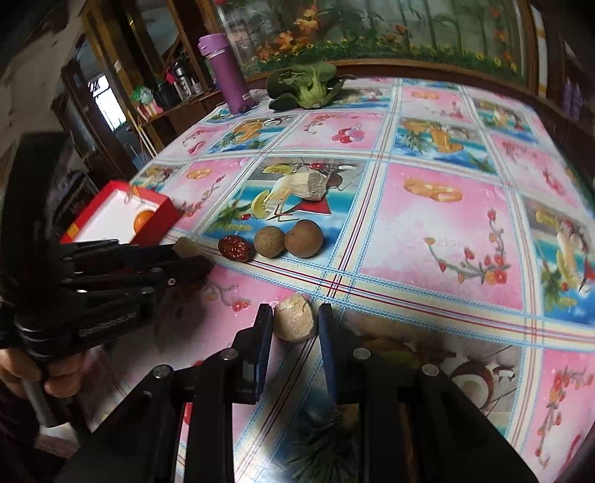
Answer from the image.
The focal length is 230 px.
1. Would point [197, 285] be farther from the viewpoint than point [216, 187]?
No.
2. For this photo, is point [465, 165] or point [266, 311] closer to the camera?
point [266, 311]
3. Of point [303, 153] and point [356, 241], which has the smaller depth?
point [356, 241]
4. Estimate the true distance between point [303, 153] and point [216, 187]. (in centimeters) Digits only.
10.6
